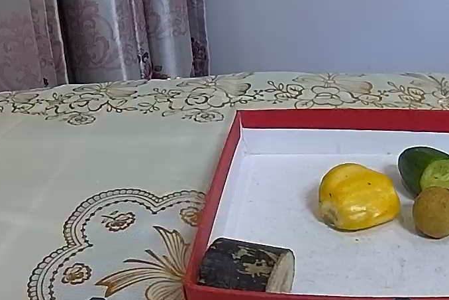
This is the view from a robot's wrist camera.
Question: Which half of the frame is the worse place to drop a tool that must not touch the yellow pod at column 355, row 198, right or left?
Answer: right

Question: Which edge should a side-to-side scan start from, right or left, if the small tan round fruit at column 440, row 207 is meant to come ahead of the yellow pod at column 355, row 198?
Answer: right

